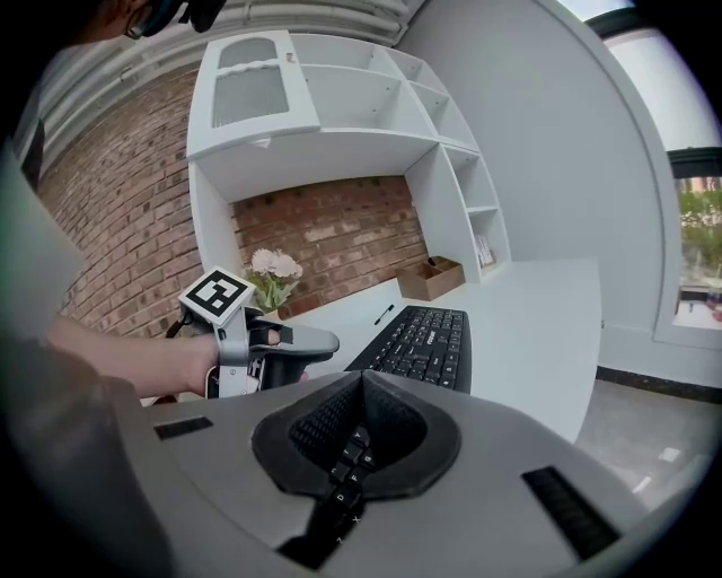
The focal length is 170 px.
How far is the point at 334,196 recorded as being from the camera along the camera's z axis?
2.114 feet

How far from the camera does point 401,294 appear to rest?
2.185 feet

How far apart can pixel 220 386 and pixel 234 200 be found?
0.575 meters

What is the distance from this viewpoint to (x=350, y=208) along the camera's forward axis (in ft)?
2.203

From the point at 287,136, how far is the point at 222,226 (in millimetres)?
283

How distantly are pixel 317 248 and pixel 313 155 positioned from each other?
32.6cm

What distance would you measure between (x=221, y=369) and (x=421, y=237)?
871mm

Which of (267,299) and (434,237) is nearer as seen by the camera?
(267,299)

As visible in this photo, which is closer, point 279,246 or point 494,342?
point 494,342

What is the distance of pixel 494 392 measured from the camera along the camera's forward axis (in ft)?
0.614

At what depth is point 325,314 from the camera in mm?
559

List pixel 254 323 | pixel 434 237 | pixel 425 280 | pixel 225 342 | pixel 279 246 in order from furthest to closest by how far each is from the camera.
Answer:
1. pixel 434 237
2. pixel 279 246
3. pixel 425 280
4. pixel 254 323
5. pixel 225 342

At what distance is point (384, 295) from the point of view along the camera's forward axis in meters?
0.643

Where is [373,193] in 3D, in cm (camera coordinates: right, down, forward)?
(5.2, -42.0, 70.8)

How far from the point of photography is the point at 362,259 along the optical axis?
700mm

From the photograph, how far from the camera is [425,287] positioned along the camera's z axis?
520 millimetres

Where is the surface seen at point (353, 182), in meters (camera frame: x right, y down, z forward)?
(-0.038, -0.454, 0.670)

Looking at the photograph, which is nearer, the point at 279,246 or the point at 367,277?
the point at 279,246

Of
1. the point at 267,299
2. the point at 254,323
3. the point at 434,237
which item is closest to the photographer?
the point at 254,323

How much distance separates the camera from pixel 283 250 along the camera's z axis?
586mm

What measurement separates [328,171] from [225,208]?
355mm

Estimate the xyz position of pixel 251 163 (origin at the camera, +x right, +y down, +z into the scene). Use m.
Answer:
(-0.278, -0.309, 0.324)

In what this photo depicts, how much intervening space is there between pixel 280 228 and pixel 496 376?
72.7 cm
